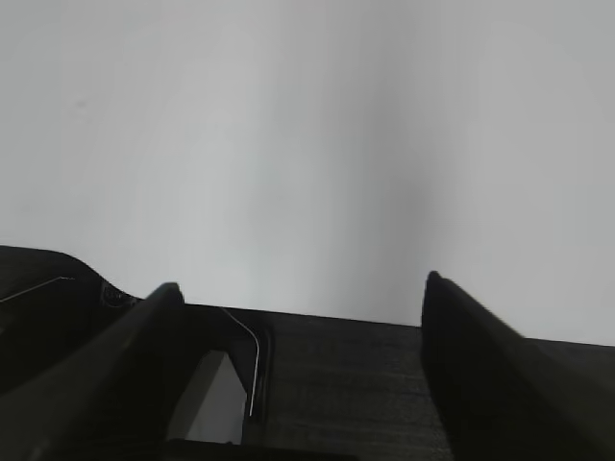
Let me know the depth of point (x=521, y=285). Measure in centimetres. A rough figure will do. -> 32 centimetres.
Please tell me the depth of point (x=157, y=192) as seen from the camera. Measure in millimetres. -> 307 millimetres.
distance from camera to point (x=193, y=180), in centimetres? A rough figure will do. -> 31 centimetres.
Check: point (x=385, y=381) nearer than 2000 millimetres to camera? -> Yes.
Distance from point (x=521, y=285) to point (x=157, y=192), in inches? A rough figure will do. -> 10 inches.
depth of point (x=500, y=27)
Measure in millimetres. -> 321 millimetres.
